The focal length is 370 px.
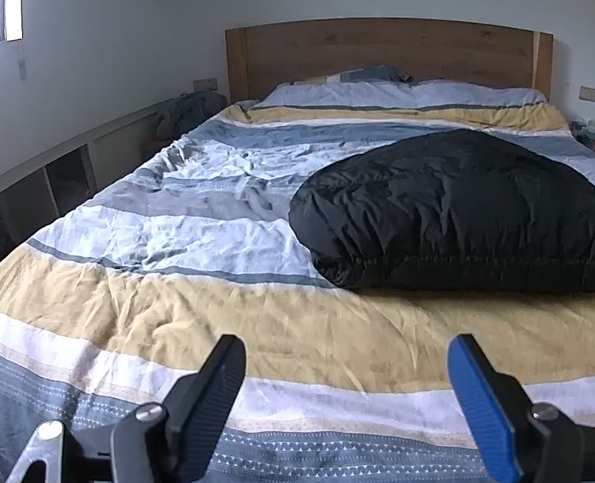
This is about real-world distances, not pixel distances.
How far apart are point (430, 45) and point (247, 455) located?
2033 mm

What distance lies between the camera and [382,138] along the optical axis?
1.236m

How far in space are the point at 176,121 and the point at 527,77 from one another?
200.9 centimetres

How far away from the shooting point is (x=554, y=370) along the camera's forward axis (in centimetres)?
33.3

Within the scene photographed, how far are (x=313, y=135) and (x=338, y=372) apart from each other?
1113mm

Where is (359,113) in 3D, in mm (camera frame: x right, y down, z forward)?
(273, -586, 1593)

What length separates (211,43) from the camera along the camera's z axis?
1.974 m

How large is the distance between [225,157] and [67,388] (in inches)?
35.50

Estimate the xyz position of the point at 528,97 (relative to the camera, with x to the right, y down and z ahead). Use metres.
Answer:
(1.121, -0.730, 1.457)

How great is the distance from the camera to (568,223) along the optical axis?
421 mm

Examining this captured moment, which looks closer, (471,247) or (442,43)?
(471,247)

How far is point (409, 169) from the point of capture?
23.07 inches

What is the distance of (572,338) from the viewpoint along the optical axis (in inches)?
14.44

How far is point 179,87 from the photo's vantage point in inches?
84.04

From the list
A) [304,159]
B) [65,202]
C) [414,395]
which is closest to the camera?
[414,395]

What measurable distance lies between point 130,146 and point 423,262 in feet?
6.250

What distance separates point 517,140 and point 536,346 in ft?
3.714

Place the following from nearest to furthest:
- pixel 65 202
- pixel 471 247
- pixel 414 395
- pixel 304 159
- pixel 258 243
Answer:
1. pixel 414 395
2. pixel 471 247
3. pixel 258 243
4. pixel 304 159
5. pixel 65 202

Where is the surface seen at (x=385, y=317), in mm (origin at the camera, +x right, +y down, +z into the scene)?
(112, 99, 457)

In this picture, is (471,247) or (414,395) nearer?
(414,395)

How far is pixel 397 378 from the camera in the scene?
36.9 cm

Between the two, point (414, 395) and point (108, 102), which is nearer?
point (414, 395)

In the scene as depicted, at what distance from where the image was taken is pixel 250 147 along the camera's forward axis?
126.1 centimetres
